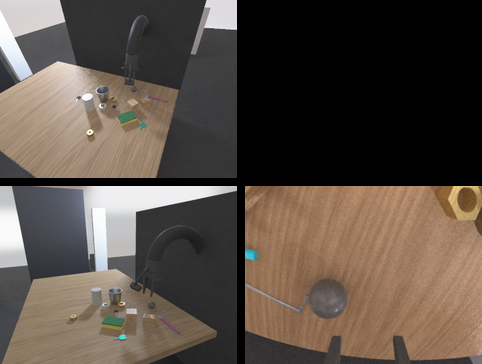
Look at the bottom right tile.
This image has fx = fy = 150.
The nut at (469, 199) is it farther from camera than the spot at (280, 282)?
No
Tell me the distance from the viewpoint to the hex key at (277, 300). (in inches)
6.3
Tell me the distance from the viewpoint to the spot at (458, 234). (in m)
0.138
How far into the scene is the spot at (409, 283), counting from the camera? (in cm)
16.6
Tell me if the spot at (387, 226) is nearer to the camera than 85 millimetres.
No
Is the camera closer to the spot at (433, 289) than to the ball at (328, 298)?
No
